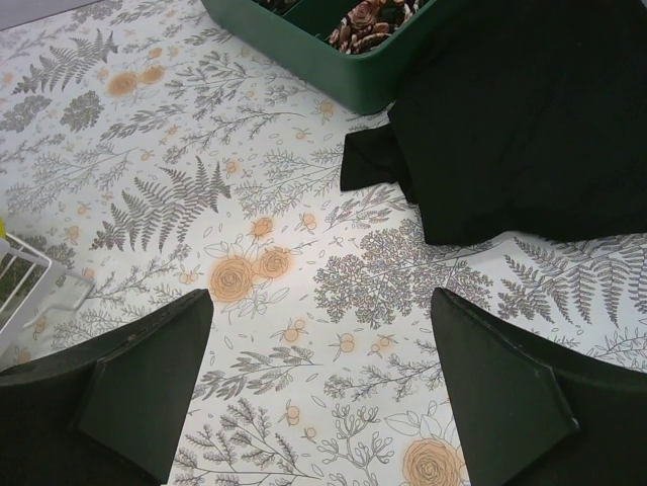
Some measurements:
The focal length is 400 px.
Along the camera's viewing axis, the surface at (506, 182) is 299 mm out.
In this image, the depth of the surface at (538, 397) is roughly 74 mm.
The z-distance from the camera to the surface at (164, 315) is 112 mm.
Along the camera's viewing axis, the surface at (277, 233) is 369 mm out.
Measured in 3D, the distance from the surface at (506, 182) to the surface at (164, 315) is 270 mm.
